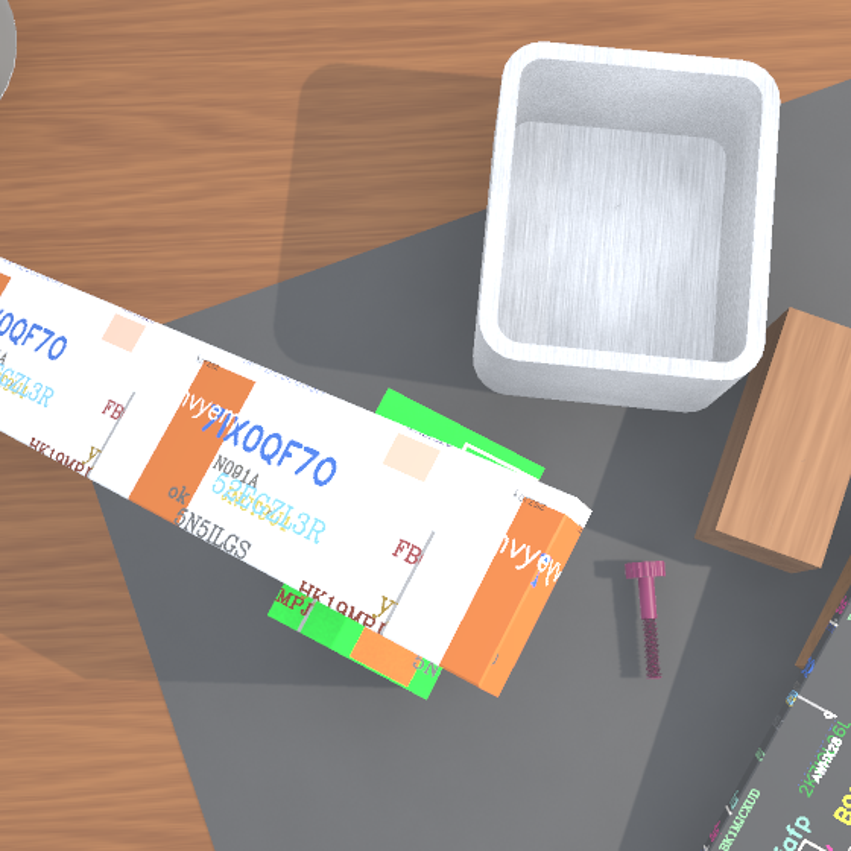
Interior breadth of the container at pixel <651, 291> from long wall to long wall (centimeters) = 7
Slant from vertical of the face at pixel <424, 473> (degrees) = 59
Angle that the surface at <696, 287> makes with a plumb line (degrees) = 90
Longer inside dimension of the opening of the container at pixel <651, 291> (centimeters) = 8
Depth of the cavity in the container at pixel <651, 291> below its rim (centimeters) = 5
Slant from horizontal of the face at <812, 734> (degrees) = 10
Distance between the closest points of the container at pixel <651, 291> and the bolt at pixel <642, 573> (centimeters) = 5
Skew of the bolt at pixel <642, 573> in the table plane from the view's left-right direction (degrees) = 87
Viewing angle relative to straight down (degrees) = 9
